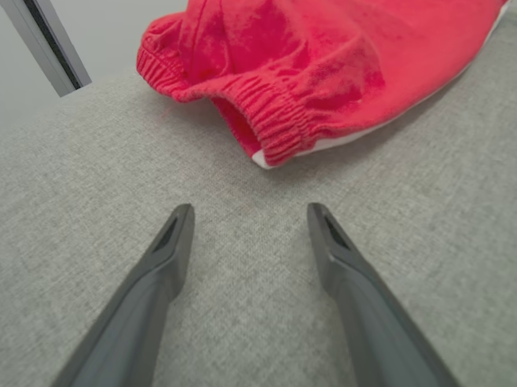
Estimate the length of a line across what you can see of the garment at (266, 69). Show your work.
True span ≈ 18.2 cm
Opposite edges: (138, 69), (463, 69)
Apparent span = 463 − 138 = 325 px
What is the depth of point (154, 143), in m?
0.153
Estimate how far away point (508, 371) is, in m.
0.074
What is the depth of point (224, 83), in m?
0.115
